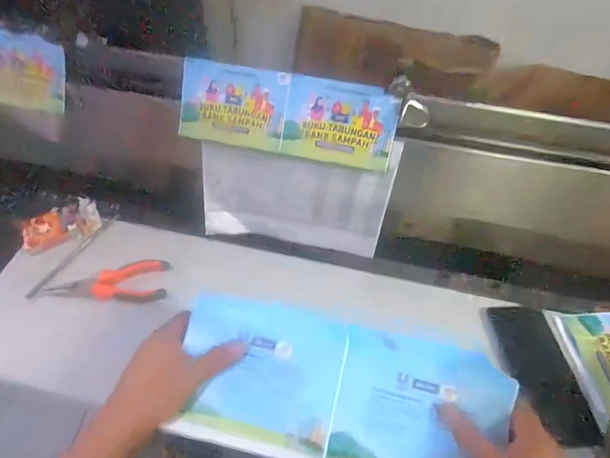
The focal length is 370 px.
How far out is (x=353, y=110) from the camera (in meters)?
0.508

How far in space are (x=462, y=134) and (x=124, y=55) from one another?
2.595 ft

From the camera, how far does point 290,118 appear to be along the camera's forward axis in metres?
0.525

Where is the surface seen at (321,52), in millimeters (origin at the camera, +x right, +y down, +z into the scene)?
(43, -480, 1005)

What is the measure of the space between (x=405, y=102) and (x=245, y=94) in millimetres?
221

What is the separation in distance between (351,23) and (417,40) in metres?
0.175

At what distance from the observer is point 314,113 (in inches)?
20.51

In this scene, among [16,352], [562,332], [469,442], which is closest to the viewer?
[469,442]

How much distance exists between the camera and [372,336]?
391mm

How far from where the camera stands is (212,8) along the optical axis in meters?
0.887

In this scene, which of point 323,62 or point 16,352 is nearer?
point 16,352

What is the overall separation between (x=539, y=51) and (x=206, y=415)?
1418 millimetres

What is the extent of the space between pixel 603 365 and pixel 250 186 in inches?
20.61

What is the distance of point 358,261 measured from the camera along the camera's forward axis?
25.78 inches

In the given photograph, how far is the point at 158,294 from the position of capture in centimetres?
49.7

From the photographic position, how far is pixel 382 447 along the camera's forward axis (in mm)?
344

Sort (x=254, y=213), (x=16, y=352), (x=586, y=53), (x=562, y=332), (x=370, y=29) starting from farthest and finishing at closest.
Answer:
(x=586, y=53) → (x=370, y=29) → (x=254, y=213) → (x=562, y=332) → (x=16, y=352)

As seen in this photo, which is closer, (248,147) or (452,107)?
(248,147)

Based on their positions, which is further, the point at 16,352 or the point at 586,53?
the point at 586,53

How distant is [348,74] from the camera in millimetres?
1034

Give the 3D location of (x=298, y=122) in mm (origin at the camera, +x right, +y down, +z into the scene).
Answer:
(-10, -151, 526)

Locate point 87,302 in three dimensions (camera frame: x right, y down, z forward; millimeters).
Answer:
(-284, 96, 480)

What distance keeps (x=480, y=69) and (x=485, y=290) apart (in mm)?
579
